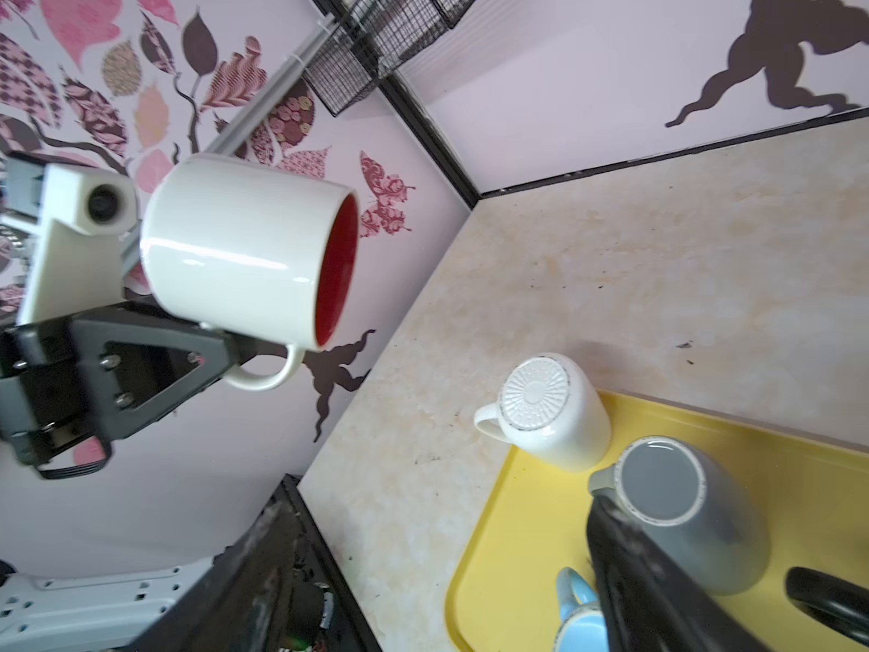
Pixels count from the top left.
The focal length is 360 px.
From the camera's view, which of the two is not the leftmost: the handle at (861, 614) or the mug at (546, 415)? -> the handle
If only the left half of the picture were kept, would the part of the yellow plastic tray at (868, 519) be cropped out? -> yes
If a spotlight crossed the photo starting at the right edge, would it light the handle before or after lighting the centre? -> before
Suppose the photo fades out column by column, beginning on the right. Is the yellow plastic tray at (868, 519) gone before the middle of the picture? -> yes
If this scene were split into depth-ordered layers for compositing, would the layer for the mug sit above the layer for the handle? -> no
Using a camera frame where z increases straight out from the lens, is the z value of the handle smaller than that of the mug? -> yes
